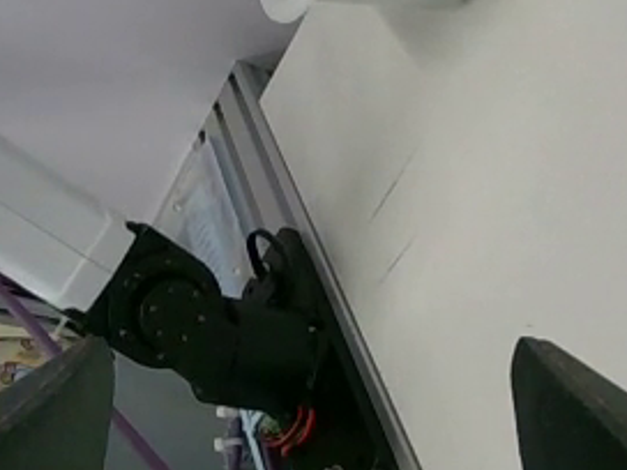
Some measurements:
How far does pixel column 97, row 162 lie from the point of view of this shot?
77.7 cm
Distance of pixel column 17, row 441 from the lens?
10.2 cm
How far do you reckon pixel column 549, row 464 is from pixel column 17, row 441?
7.3 cm
From where this photo was taken, how far away is pixel column 185, row 328?
47.6 cm
